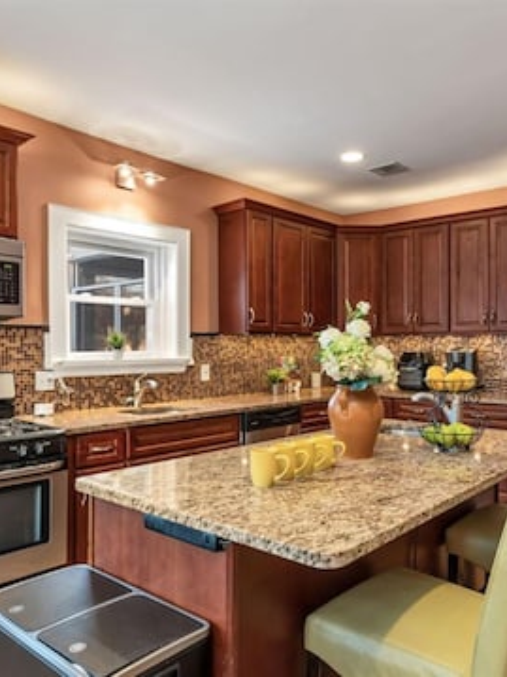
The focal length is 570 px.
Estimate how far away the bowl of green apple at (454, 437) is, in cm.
217.9
